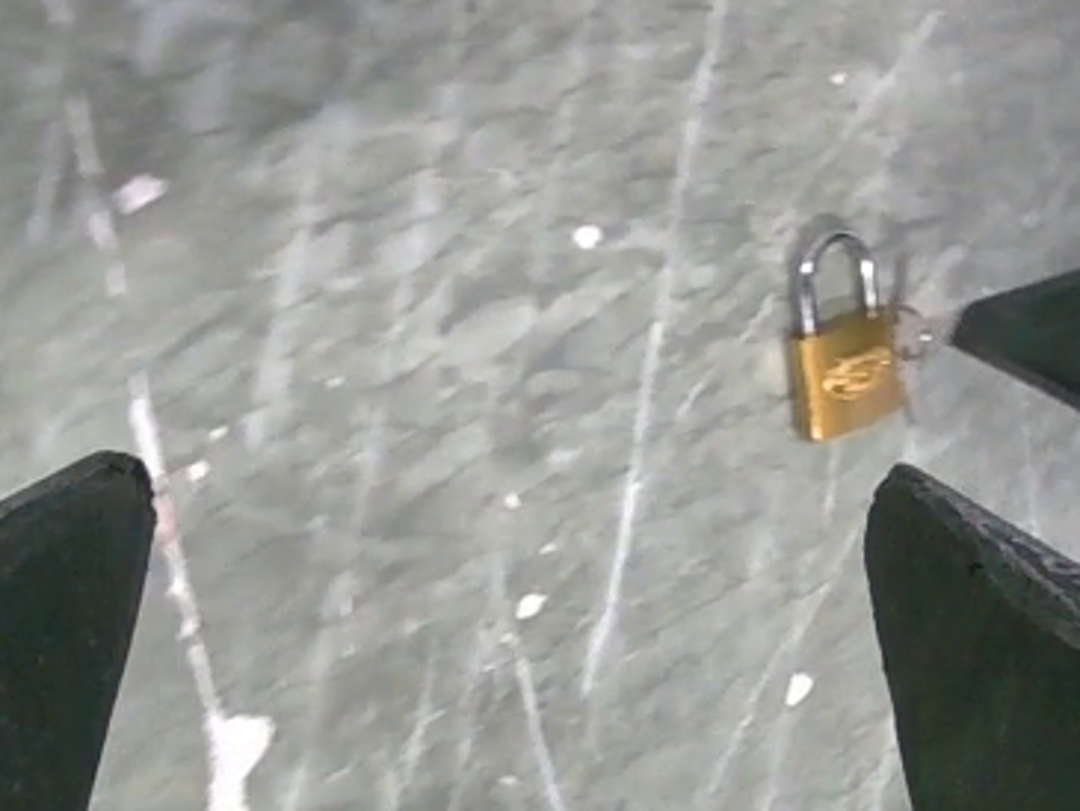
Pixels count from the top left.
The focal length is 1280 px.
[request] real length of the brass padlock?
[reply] 5.9 cm.
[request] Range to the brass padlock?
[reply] It's roughly 36.6 cm from the lens.
